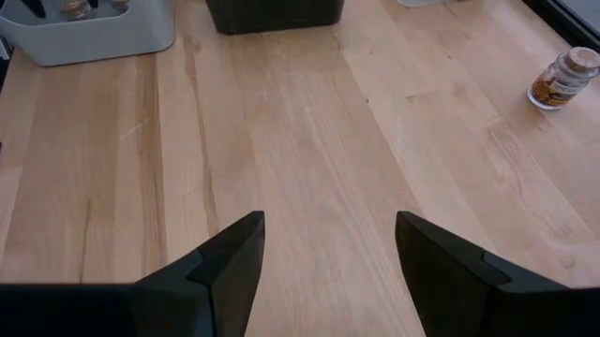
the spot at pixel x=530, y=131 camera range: 33.1 cm
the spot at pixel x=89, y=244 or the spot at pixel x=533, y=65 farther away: The spot at pixel x=533, y=65
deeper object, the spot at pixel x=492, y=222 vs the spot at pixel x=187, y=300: The spot at pixel x=492, y=222
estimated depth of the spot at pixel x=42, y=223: 27.9 cm
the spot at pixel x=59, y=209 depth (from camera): 28.6 cm
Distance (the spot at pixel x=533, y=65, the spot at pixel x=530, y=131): 11.4 cm
